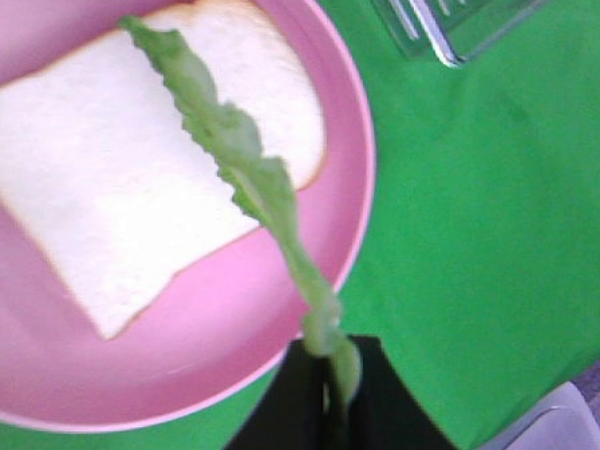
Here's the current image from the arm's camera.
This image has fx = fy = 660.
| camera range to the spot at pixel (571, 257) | 38.5cm. |
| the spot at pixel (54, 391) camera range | 27.6cm. |
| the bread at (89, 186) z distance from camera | 26.4cm. |
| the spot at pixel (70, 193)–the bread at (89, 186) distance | 0.7cm. |
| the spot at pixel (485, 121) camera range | 35.3cm. |
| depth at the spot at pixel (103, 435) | 30.4cm. |
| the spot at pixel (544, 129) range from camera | 36.7cm. |
